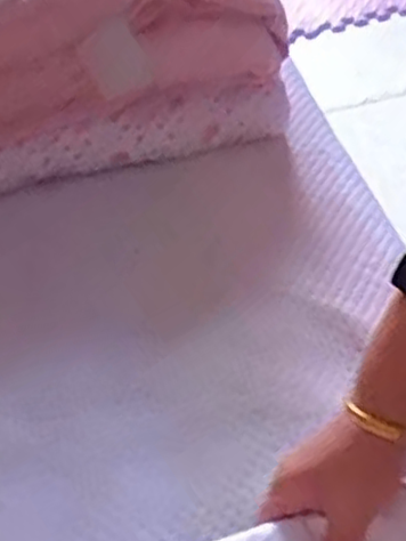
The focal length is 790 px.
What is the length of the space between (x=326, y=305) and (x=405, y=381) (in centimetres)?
28.3

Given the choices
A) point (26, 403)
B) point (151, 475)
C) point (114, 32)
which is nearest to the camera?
point (151, 475)

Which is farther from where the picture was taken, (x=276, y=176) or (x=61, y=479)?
(x=276, y=176)

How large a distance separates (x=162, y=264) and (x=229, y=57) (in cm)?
24.0

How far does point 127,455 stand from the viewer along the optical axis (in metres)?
0.68

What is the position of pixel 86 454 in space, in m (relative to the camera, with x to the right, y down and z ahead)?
(-0.102, 0.161, 0.691)

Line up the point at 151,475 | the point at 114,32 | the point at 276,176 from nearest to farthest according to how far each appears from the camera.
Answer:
the point at 151,475 < the point at 114,32 < the point at 276,176

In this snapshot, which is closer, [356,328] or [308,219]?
[356,328]

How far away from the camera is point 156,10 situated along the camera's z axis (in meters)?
0.82

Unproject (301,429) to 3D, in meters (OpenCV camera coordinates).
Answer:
(0.085, 0.138, 0.692)

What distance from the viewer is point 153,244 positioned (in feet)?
2.94

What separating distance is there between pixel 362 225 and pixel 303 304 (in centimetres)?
13.2

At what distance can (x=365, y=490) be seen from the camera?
1.581ft

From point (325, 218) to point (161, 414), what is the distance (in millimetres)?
284

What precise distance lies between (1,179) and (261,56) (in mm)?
321

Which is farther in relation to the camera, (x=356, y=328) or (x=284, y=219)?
(x=284, y=219)

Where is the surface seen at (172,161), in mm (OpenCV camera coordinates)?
(-35, -125, 906)

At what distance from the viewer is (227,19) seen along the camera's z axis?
85.3 cm

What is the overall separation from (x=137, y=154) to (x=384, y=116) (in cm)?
101.6

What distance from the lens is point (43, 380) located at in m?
0.78

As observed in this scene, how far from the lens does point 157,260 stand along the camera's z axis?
0.89 meters

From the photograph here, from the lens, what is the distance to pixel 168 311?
2.861 feet

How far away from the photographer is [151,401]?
72.3cm
